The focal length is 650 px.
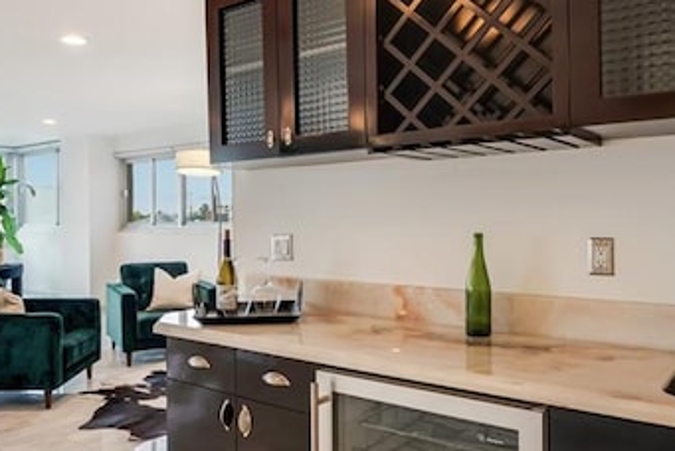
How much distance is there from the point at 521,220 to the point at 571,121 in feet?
1.70

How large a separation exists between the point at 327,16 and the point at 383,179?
631 mm

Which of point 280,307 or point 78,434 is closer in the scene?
point 280,307

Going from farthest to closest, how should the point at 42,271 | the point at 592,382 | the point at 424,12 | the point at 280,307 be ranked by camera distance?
1. the point at 42,271
2. the point at 280,307
3. the point at 424,12
4. the point at 592,382

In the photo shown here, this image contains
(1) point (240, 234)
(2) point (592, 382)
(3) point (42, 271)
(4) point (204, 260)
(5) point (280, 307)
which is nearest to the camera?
(2) point (592, 382)

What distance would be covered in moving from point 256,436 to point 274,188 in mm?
1185

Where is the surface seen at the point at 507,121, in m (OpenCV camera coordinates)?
(0.47, -0.29, 1.86)

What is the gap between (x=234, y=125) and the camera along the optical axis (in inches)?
99.6

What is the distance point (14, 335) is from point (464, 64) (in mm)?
3712

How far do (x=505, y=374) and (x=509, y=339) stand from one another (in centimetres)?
51

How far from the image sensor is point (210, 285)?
2676 mm

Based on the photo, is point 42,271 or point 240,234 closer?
point 240,234

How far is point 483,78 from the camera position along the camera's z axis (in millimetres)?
1920

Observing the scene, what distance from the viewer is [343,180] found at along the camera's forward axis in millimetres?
2661

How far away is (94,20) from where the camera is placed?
12.4ft

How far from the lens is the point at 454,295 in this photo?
2.32 meters

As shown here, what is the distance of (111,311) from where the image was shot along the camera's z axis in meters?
6.01

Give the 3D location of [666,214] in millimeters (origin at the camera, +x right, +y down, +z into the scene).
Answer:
(960, -27, 1931)

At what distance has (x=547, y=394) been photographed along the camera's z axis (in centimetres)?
147

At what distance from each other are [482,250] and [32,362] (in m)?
3.46

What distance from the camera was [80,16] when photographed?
146 inches

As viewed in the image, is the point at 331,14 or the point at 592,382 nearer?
the point at 592,382

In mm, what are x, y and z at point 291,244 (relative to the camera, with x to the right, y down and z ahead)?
(-199, 86, 2803)
